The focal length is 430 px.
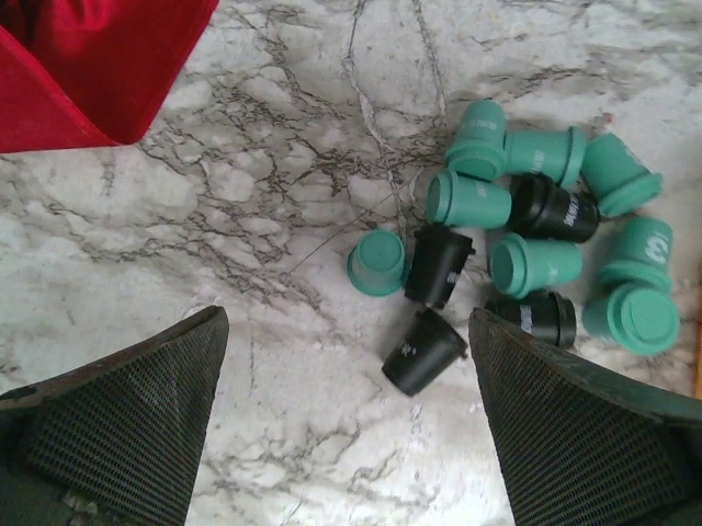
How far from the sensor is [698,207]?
0.865 feet

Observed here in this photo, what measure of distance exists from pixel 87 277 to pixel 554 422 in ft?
0.89

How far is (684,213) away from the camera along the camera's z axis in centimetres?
26.3

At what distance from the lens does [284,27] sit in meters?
0.29

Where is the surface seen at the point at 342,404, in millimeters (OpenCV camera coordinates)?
(-5, 81, 249)

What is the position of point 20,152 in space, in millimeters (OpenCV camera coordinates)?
(-216, -73, 278)

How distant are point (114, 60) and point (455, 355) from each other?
0.940 feet

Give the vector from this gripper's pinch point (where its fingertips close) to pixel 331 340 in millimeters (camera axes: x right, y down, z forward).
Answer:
(-5, 27, 105)

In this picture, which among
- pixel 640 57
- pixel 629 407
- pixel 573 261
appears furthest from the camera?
pixel 640 57

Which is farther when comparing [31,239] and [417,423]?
[31,239]

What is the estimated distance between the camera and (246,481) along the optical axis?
0.24m

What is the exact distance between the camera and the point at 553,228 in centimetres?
23.7

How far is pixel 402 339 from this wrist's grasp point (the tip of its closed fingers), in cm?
9.8

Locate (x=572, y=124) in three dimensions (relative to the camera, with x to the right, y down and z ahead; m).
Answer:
(0.142, -0.090, 0.274)

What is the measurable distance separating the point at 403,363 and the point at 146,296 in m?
0.16

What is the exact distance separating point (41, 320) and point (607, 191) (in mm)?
344

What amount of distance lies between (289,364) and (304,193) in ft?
0.34

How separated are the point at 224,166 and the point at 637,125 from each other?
267 mm

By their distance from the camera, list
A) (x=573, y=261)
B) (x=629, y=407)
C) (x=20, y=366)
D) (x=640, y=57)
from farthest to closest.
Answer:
1. (x=640, y=57)
2. (x=20, y=366)
3. (x=573, y=261)
4. (x=629, y=407)

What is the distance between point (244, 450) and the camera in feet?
0.81

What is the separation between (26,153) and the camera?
278mm

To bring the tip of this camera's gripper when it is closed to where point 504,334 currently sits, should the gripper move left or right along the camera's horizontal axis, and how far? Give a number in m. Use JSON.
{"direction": "right", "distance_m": 0.047}

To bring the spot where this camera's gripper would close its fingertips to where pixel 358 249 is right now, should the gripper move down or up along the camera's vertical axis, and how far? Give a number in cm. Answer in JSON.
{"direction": "up", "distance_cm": 2.6}

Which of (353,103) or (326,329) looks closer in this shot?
(326,329)

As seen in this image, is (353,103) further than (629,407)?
Yes

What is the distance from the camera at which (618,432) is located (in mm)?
65

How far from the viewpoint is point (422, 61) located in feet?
0.93
